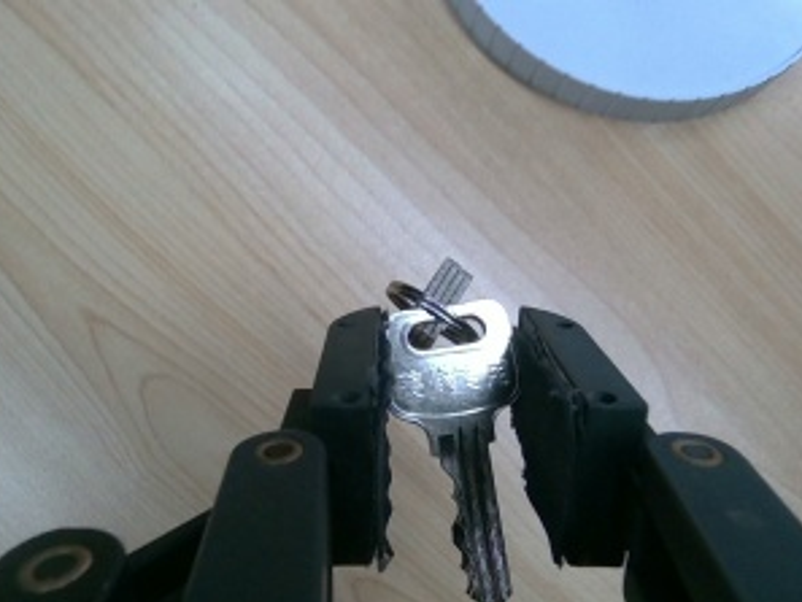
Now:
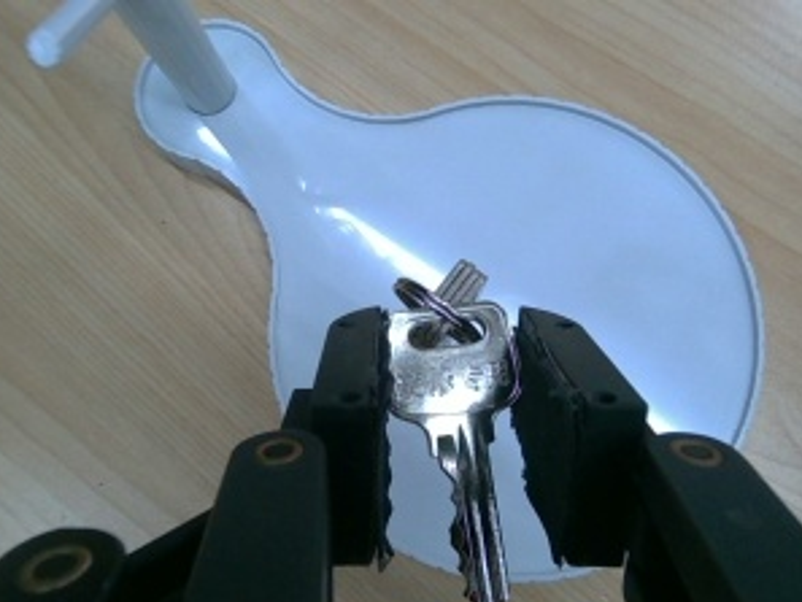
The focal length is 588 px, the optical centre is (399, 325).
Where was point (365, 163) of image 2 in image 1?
out of view
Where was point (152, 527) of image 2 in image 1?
[285, 28]
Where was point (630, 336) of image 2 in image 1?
out of view
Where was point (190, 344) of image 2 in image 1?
out of view
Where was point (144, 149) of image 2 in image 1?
out of view
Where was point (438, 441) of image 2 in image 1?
moved
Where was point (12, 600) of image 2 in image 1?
on the gripper
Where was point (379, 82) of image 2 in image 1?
out of view
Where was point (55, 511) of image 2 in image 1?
out of view
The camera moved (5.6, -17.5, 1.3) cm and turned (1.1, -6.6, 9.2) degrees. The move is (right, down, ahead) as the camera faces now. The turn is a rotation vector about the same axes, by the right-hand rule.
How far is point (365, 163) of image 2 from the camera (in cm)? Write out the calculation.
Match in image 1: out of view, so can't triangulate
Depth ≈ 21.2 cm
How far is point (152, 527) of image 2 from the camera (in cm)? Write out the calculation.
Match in image 1: (285, 28)
Lens distortion: small
Corrected for the turn = (285, 28) rotated by (-1.1, 6.6, -9.2) degrees = (311, 64)
Disparity in y = 64 - 527 = -463 px
Pixels from centre = 64 - 325 = -261 px
Depth = (focal length × move down - pixels from centre × move ahead) / disparity = (588 × (-17.5) - (-261) × 1.3) / (-463) = (-10290 - (-339.3)) / (-463) = -9950.7 / (-463) = 21.5 cm
